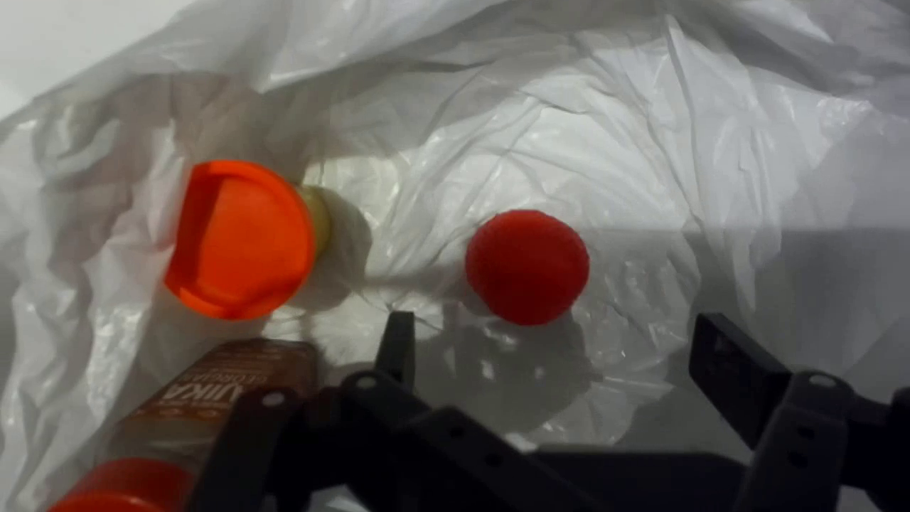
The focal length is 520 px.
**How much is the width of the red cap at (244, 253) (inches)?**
1.7 in

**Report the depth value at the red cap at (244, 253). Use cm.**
16.5 cm

